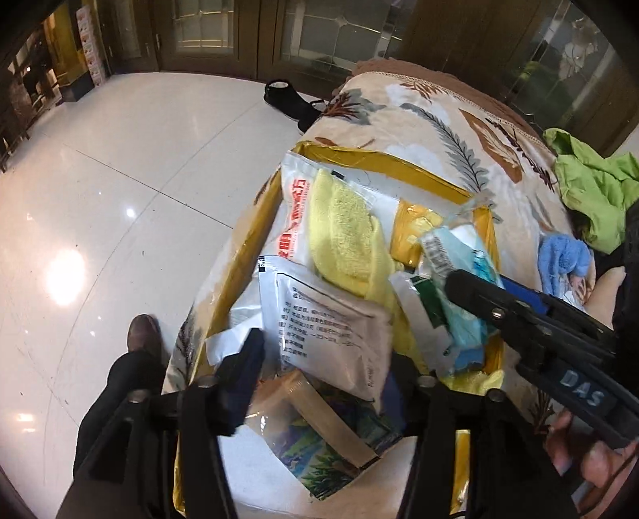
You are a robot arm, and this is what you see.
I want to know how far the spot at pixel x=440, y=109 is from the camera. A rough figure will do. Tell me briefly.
Roughly 32cm from the viewpoint.

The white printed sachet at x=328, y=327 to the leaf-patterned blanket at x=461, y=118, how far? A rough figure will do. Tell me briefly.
Close to 42cm.

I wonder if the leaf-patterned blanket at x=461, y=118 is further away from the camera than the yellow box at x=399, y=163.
Yep

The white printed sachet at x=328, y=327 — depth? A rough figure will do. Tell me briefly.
Somewhere near 10cm.

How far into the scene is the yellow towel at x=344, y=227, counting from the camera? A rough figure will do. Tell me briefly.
14cm.

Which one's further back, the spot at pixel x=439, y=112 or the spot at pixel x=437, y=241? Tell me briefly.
The spot at pixel x=439, y=112, by depth.

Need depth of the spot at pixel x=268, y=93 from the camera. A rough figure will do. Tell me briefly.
It's roughly 81cm from the lens.

